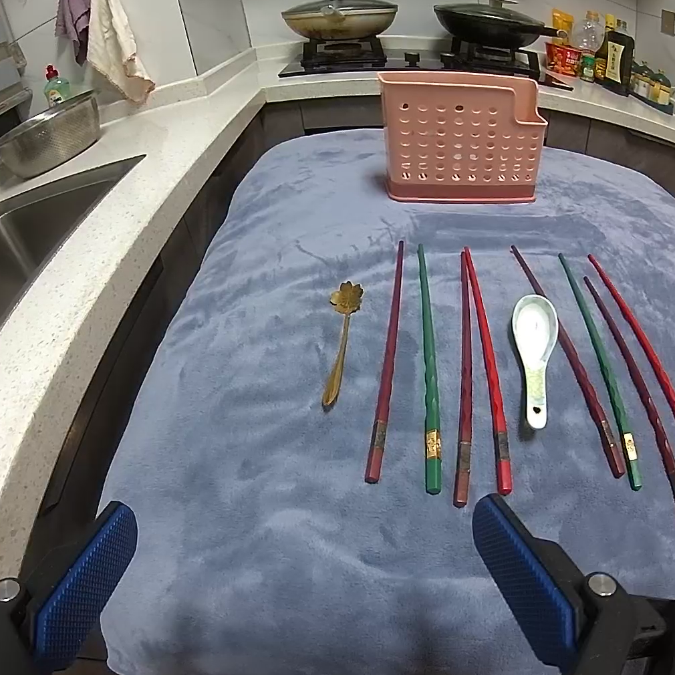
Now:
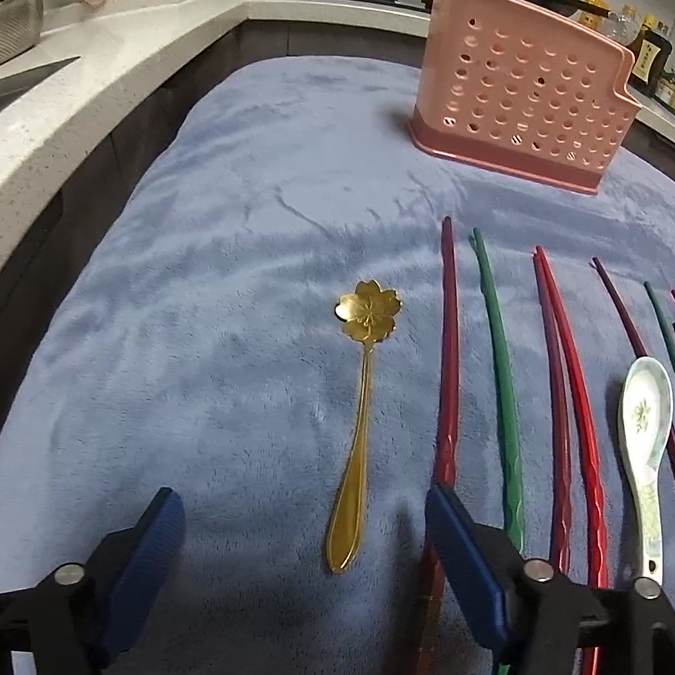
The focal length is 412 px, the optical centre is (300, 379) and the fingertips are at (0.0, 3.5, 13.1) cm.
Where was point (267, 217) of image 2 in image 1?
[291, 258]
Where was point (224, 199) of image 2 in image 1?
[265, 251]
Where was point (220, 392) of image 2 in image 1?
[270, 341]
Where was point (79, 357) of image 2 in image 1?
[190, 340]
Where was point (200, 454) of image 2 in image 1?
[260, 367]
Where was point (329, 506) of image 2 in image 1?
[325, 384]
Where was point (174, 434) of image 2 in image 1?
[247, 361]
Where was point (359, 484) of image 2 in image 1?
[339, 373]
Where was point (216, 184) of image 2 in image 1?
[259, 243]
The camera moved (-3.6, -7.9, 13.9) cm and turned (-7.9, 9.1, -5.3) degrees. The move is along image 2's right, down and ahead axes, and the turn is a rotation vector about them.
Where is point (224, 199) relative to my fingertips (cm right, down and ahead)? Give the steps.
In image 1: (265, 251)
Lens distortion: too large to triangulate
Depth by eye ≈ 22.8 cm
Right of the camera ≈ -4.6 cm
Down from the camera ≈ -10.8 cm
From the fingertips = (right, down, depth) − fingertips = (-4.6, -10.8, 22.8) − (0.0, 3.5, 13.1) = (-4.6, -14.3, 9.7) cm
Between the fingers? no
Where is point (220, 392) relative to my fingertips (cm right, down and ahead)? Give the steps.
In image 1: (270, 341)
Lens distortion: small
Corrected for the turn = (270, 341) rotated by (7.9, -9.1, 5.3) degrees = (208, 275)
Parallax in y = 275 − 392 = -117 px
Pixels from centre = 275 − 379 = -104 px
Depth = (focal length × move down − pixels from centre × move ahead) ÷ parallax = (412 × (-7.9) − (-104) × 13.9) ÷ (-117) = (-3254.8 − (-1445.6)) ÷ (-117) = -1809.2 ÷ (-117) = 15.5 cm
Right of the camera = (x − centre x) × depth ÷ focal length = (220 − 300) × 15.5 ÷ 412 = -3.0 cm
Down from the camera = (y − centre y) × depth ÷ focal length = (392 − 379) × 15.5 ÷ 412 = 0.5 cm
From the fingertips = (right, down, depth) − fingertips = (-3.0, 0.5, 15.5) − (0.0, 3.5, 13.1) = (-3.0, -3.0, 2.4) cm
Between the fingers? no
